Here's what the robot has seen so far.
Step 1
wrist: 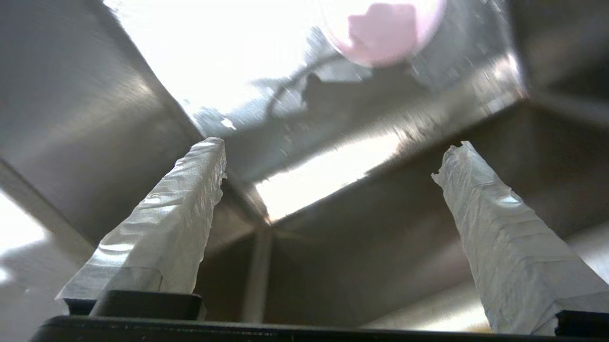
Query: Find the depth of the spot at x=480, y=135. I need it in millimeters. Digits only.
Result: 360
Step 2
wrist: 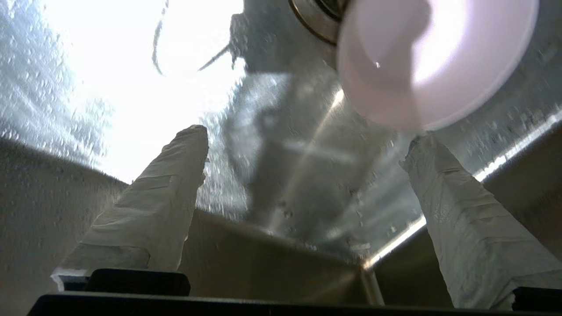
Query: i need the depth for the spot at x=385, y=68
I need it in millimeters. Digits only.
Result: 226
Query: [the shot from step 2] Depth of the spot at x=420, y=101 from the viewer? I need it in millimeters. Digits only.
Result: 237
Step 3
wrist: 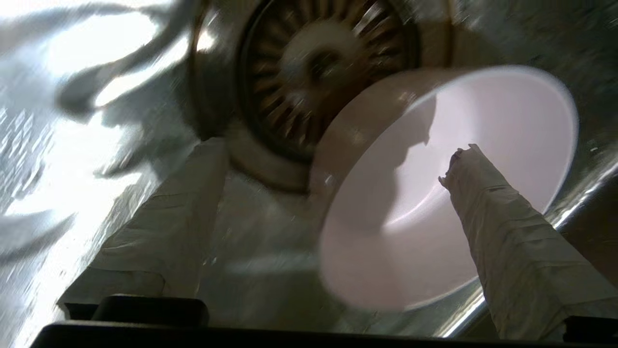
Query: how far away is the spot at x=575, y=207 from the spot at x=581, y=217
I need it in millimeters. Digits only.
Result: 8
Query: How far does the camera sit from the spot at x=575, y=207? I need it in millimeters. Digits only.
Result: 238
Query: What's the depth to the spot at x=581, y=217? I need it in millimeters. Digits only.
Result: 238
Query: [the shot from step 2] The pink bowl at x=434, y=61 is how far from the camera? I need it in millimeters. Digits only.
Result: 225
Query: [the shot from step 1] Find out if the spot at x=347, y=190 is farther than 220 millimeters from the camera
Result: yes
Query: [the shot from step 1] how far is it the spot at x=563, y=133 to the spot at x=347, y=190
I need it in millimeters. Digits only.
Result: 235
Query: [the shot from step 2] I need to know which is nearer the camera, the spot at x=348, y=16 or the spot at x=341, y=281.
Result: spot at x=348, y=16
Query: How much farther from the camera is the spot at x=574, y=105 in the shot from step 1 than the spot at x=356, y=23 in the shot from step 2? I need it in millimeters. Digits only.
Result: 93
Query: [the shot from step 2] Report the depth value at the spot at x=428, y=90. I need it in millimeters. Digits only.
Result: 234
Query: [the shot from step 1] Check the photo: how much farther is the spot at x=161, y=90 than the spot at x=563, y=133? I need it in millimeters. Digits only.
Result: 69
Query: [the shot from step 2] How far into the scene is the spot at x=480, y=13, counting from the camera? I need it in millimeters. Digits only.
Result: 205
